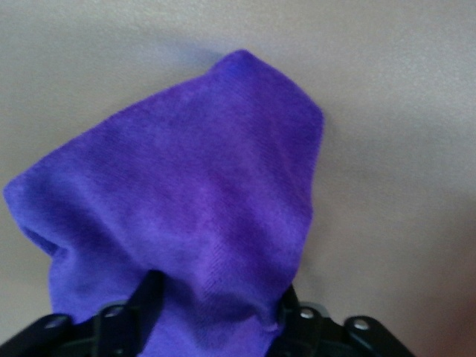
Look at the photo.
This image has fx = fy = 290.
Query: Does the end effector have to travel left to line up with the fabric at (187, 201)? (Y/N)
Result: Y.
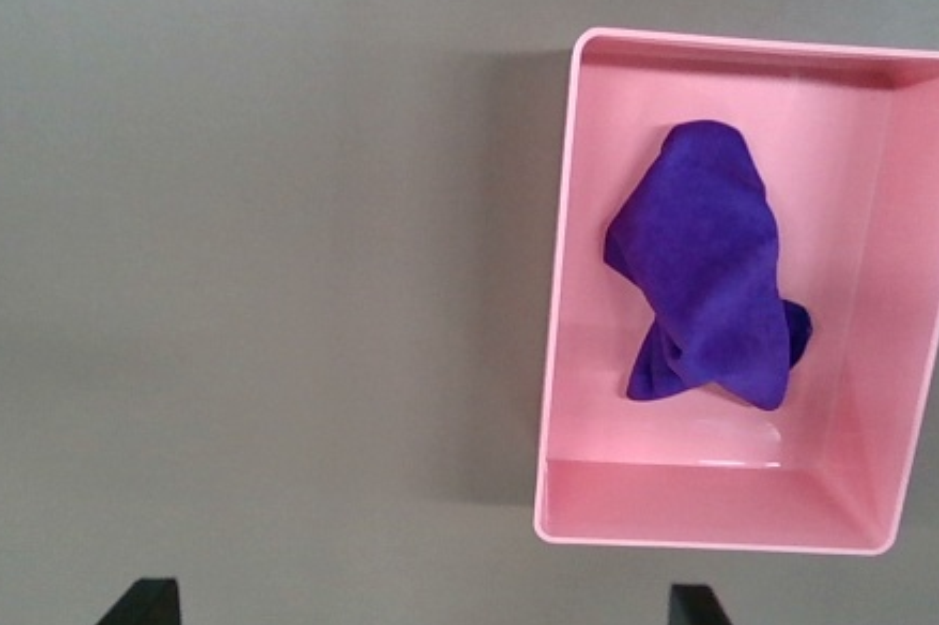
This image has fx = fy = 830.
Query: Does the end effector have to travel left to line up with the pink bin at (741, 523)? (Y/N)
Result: N.
